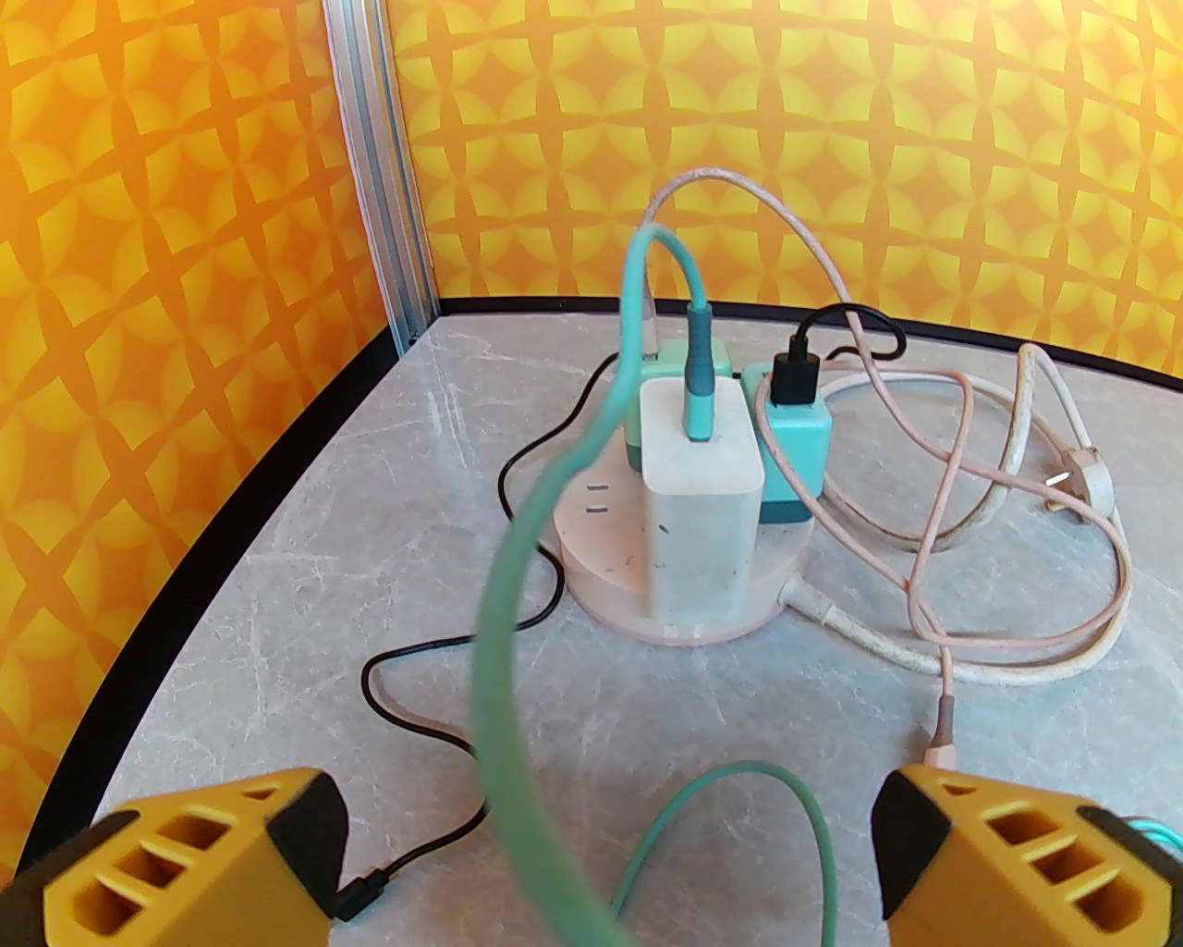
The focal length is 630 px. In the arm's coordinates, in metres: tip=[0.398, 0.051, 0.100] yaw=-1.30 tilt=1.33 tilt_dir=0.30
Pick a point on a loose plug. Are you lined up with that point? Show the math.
Loose plug: pixel (1081, 476)
Spot straight below the gripper: (598, 893)
Gap right in the image ≈ 0.234 m
Gap up in the image ≈ 0.123 m
Image right, in the arm's axes = (cos(yaw), sin(yaw)) = (cos(-1.30), sin(-1.30)) = (0.267, -0.964)
Image up, in the arm's axes = (-sin(yaw), cos(yaw)) = (0.964, 0.267)
Move = gap right * image right + gap up * image up = 0.234 * (0.267, -0.964) + 0.123 * (0.964, 0.267) = (0.181, -0.193) m
New position = tip + move = (0.398, 0.051) + (0.181, -0.193) = (0.579, -0.142) m
Distance to move = sqrt(0.181^2 + (-0.193)^2) = 0.265 m
Lined up (within 0.02 m)? 0.265 >= 0.02, so no
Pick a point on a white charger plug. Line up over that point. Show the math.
White charger plug: pixel (698, 499)
Spot straight below the gripper: (598, 893)
Gap right in the image ≈ 0.034 m
Gap up in the image ≈ 0.079 m
Image right, in the arm's axes = (cos(yaw), sin(yaw)) = (cos(-1.30), sin(-1.30)) = (0.267, -0.964)
Image up, in the arm's axes = (-sin(yaw), cos(yaw)) = (0.964, 0.267)
Move = gap right * image right + gap up * image up = 0.034 * (0.267, -0.964) + 0.079 * (0.964, 0.267) = (0.085, -0.012) m
New position = tip + move = (0.398, 0.051) + (0.085, -0.012) = (0.483, 0.039) m
Distance to move = sqrt(0.085^2 + (-0.012)^2) = 0.086 m
Already lined up (within 0.02 m)? 0.086 >= 0.02, so no
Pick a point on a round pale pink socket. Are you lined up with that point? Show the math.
Round pale pink socket: pixel (613, 590)
Spot straight below the gripper: (598, 893)
Gap right in the image ≈ 0.011 m
Gap up in the image ≈ 0.095 m
Image right, in the arm's axes = (cos(yaw), sin(yaw)) = (cos(-1.30), sin(-1.30)) = (0.267, -0.964)
Image up, in the arm's axes = (-sin(yaw), cos(yaw)) = (0.964, 0.267)
Move = gap right * image right + gap up * image up = 0.011 * (0.267, -0.964) + 0.095 * (0.964, 0.267) = (0.095, 0.015) m
New position = tip + move = (0.398, 0.051) + (0.095, 0.015) = (0.493, 0.066) m
Distance to move = sqrt(0.095^2 + 0.015^2) = 0.096 m
Lined up (within 0.02 m)? 0.096 >= 0.02, so no
